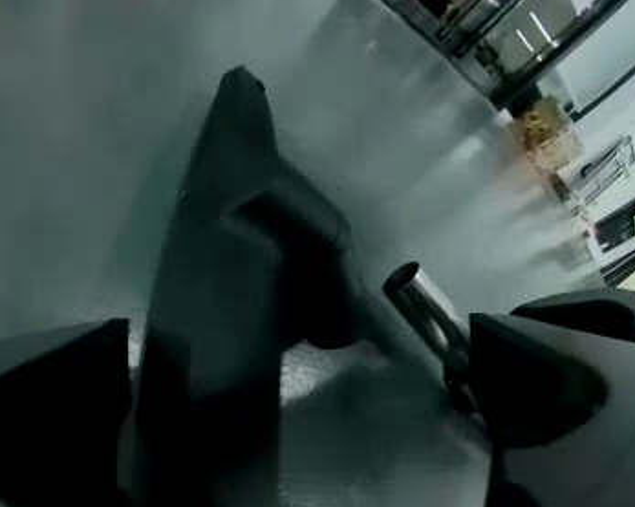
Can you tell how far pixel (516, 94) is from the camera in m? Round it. Roughly 2.0m
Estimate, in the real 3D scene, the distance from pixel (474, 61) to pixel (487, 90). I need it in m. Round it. Roughly 0.4m
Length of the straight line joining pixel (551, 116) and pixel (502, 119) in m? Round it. Roughly 0.5m
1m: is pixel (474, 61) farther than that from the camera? Yes
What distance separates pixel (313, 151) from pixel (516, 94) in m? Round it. Roughly 2.9m
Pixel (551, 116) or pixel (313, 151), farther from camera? Pixel (551, 116)
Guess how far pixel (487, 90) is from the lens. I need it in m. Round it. Roughly 2.0m
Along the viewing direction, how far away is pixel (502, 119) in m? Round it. Roughly 2.1m
